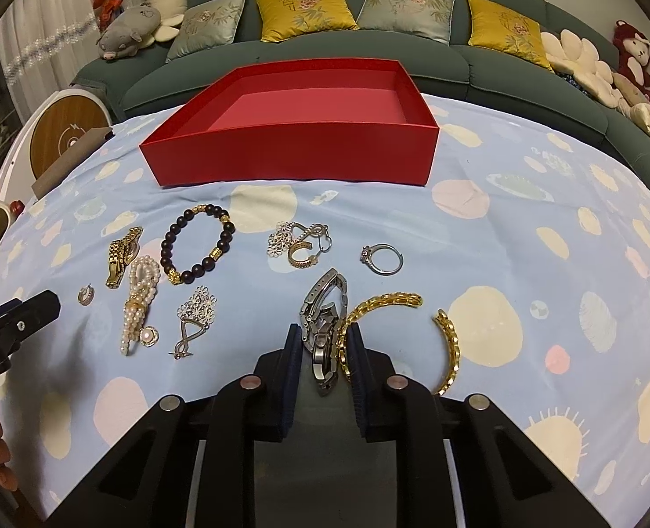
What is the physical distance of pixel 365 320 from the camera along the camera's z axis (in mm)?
132

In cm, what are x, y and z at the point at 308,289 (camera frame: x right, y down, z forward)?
(-0.9, 1.4, 14.5)

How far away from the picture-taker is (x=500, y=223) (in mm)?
165

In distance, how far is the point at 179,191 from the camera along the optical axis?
0.211 m

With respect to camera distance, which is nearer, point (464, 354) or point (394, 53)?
point (464, 354)

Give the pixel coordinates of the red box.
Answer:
(288,160)

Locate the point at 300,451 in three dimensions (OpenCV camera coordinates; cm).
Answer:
(-1.0, 8.1, 9.7)

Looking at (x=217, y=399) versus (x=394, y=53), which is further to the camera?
(x=394, y=53)

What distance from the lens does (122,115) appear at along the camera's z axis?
33.48 inches

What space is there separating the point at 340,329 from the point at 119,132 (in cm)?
54.2

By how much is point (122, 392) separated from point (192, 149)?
0.178 meters

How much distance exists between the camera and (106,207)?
8.43 inches

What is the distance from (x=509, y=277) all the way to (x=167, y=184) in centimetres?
28.0

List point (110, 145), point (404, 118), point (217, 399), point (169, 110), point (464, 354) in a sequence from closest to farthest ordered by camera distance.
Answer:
point (217, 399), point (464, 354), point (404, 118), point (110, 145), point (169, 110)

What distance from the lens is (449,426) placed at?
2.42 inches

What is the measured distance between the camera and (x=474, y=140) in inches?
9.19

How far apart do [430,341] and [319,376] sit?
0.186ft

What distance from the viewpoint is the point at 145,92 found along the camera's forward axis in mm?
771
